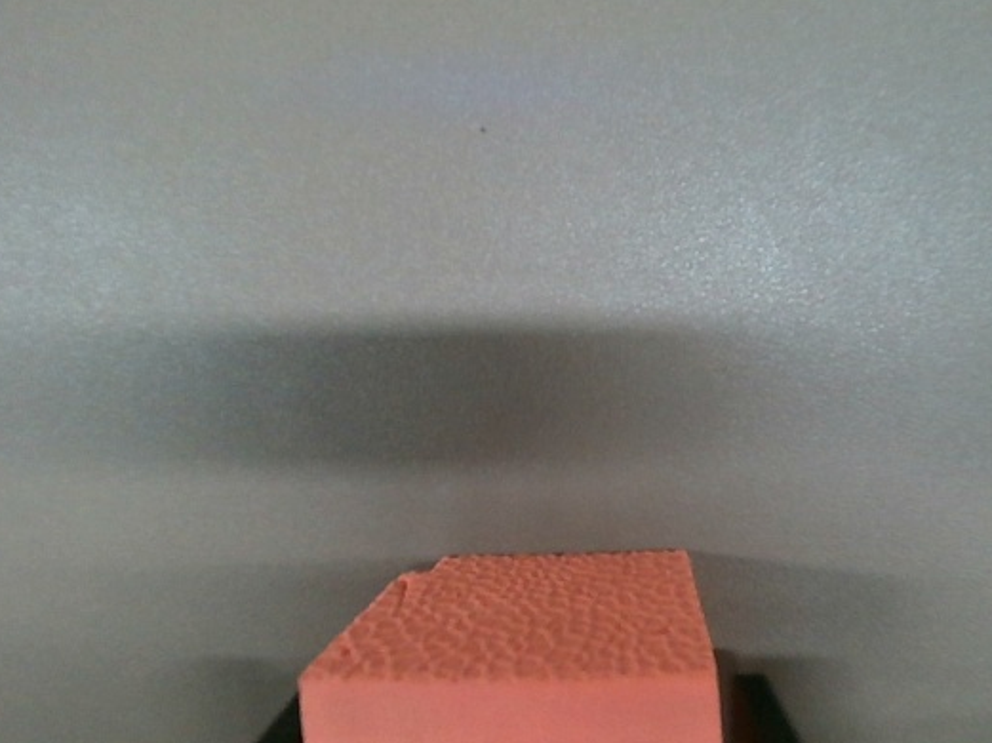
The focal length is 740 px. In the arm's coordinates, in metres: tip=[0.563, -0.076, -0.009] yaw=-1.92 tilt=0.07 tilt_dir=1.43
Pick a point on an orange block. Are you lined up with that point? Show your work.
Orange block: pixel (513, 717)
Spot straight below the gripper: (538, 692)
Offset right in the picture ~ 0.005 m (measured parallel to the ground, though from here the point appears left of the landing spot)
Offset up in the picture ~ 0.030 m (measured parallel to the ground, though from here the point appears below the landing spot)
Picture right, in the arm's axes = (cos(yaw), sin(yaw)) = (cos(-1.92), sin(-1.92)) = (-0.342, -0.940)
Picture up, in the arm's axes = (-sin(yaw), cos(yaw)) = (0.940, -0.342)
Move = offset right * picture right + offset up * picture up = 0.005 * (-0.342, -0.940) + 0.030 * (0.940, -0.342) = (0.026, -0.015) m
Target = tip + move = (0.563, -0.076) + (0.026, -0.015) = (0.589, -0.091) m
Distance to move = sqrt(0.026**2 + (-0.015)**2) = 0.030 m
Lined up (within 0.02 m)? 0.030 >= 0.02, so no
